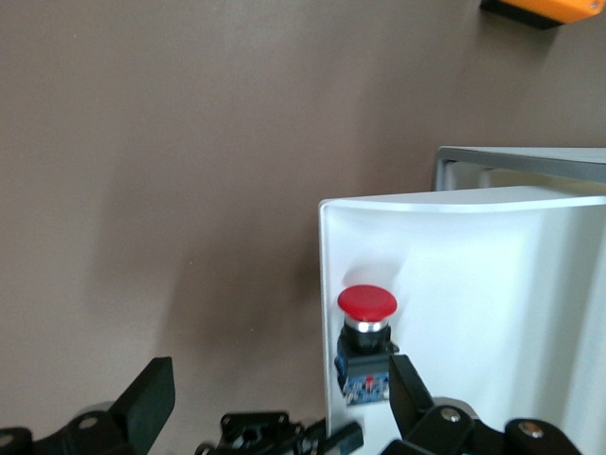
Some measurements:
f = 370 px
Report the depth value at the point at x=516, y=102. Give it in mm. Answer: about 391 mm
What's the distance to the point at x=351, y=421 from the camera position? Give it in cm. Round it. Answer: about 27 cm
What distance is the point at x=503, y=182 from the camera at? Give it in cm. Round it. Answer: about 30 cm
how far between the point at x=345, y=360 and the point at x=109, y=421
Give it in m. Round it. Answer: about 0.16 m
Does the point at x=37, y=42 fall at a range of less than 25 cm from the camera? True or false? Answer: false
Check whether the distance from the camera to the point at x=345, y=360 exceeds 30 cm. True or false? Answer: false
